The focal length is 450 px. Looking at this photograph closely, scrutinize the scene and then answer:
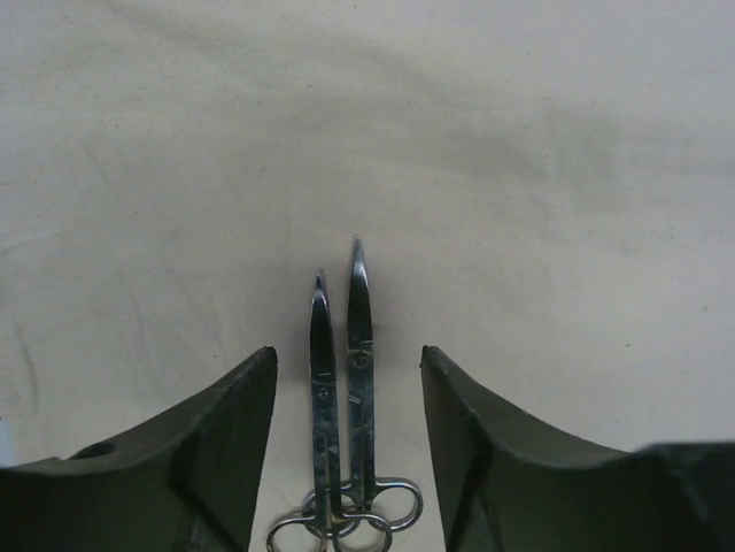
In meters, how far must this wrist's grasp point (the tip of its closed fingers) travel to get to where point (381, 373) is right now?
0.035

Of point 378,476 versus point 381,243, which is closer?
point 381,243

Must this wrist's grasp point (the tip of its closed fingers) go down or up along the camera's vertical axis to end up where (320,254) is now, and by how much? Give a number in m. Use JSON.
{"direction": "up", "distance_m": 0.033}

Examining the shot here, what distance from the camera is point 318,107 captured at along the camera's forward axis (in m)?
0.147

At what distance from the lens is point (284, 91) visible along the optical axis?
0.144 m

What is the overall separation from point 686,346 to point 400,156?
153 mm

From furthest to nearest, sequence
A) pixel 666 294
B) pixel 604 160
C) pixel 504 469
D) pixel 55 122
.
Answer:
pixel 666 294 → pixel 604 160 → pixel 55 122 → pixel 504 469

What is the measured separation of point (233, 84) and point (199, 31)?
18 mm

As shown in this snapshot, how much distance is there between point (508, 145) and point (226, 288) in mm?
113

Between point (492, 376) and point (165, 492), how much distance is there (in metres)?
0.145

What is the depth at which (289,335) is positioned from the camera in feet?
0.555

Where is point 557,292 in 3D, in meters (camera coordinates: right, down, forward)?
(0.073, 0.005, 0.179)

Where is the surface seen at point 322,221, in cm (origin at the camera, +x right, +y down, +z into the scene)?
(-1.9, -2.1, 15.8)

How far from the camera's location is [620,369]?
0.194 meters

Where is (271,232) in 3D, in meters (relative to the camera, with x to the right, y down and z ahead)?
(-0.036, -0.016, 0.157)

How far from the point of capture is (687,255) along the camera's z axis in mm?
182

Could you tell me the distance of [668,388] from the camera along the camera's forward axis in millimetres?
201

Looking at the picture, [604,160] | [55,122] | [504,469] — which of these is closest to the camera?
[504,469]

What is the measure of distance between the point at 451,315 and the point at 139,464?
0.130 metres

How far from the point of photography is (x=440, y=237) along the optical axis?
6.52 inches

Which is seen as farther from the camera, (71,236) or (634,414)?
(634,414)

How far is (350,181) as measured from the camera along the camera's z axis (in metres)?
0.156

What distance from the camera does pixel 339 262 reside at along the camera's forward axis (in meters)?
0.164

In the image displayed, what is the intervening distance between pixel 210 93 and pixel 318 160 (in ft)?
0.130

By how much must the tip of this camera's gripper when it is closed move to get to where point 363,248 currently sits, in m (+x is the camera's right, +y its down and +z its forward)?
(0.004, -0.036, 0.015)

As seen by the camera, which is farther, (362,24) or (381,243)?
(381,243)

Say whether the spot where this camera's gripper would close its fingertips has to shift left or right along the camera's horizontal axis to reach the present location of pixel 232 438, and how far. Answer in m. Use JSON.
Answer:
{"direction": "left", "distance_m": 0.023}
